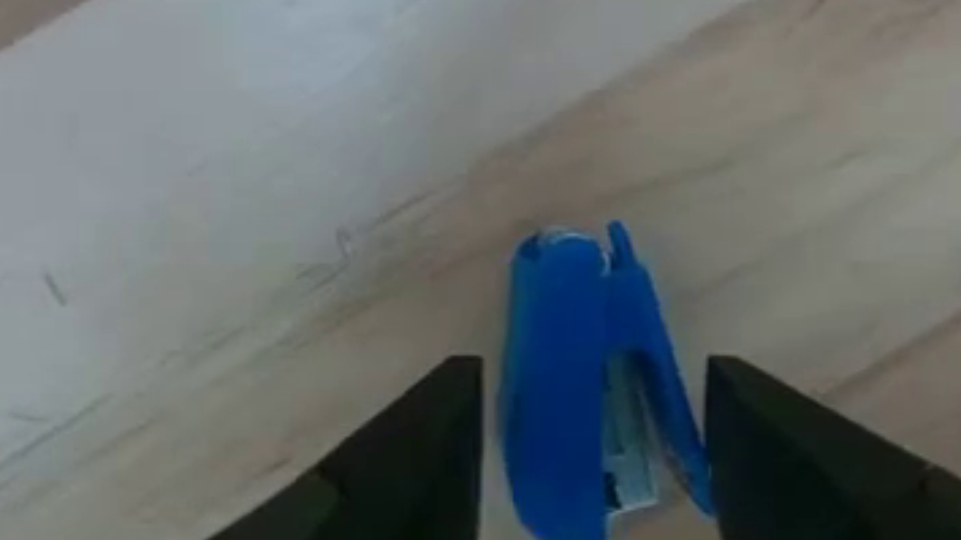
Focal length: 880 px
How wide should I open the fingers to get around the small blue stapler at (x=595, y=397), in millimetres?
23mm
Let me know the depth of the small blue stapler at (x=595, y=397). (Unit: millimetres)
108mm
